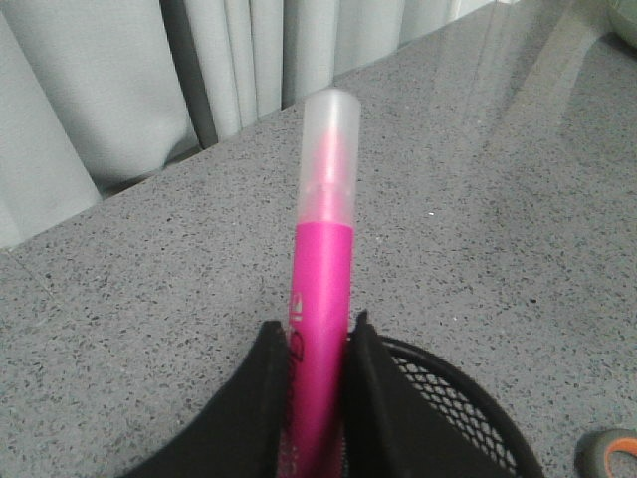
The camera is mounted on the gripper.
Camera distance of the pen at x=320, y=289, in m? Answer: Looks like 0.112 metres.
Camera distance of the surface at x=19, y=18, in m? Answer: Looks like 0.270 metres.
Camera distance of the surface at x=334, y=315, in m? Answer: Looks like 0.112 metres.
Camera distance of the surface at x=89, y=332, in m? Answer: Looks like 0.254 metres.
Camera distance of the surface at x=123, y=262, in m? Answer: Looks like 0.291 metres.
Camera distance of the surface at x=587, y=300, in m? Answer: Looks like 0.290 metres.
